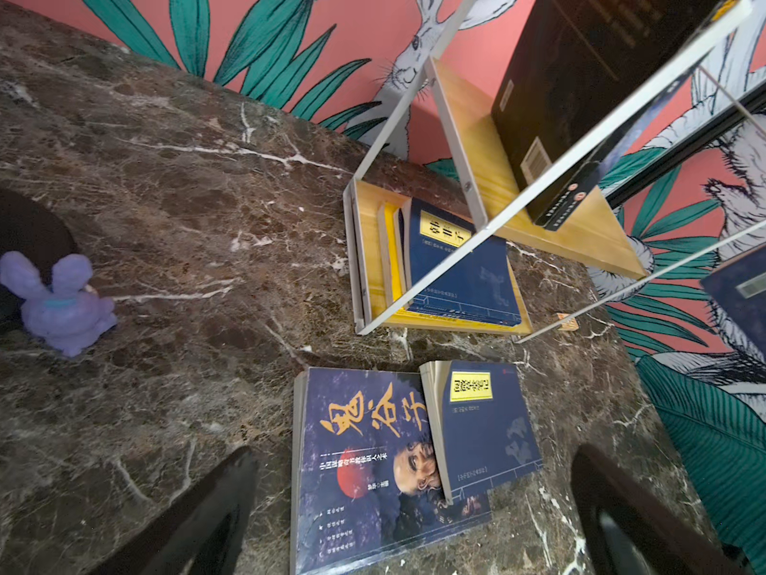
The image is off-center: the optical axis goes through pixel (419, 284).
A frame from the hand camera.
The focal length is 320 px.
hey, could you tell me where the purple toy is compared to the gripper's fingertips? i'd like x, y, z in centimeters, with the camera's axes being x forward, y left, z up.

(10.9, 21.6, 2.8)

Where in 3D space is the navy labelled book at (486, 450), relative to the camera? Use the camera axes x forward, y left, z up and give the answer in centimeters.

(37.3, -8.7, -18.7)

What move, in centimeters along the camera axes (x forward, y left, z up), would bring the gripper's fingertips exactly to the yellow label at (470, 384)?

(29.6, -7.2, -7.0)

